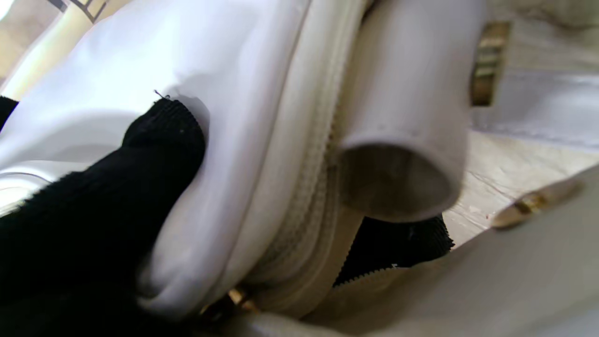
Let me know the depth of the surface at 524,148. Roughly 11.3 centimeters from the viewpoint.
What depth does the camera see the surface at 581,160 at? 9.8 centimeters from the camera.
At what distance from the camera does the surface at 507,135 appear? About 11.2 centimeters from the camera.
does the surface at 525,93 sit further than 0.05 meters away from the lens yes
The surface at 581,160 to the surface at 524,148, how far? My estimate is 1.9 centimeters.
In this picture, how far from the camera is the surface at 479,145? Looks like 13.2 centimeters.
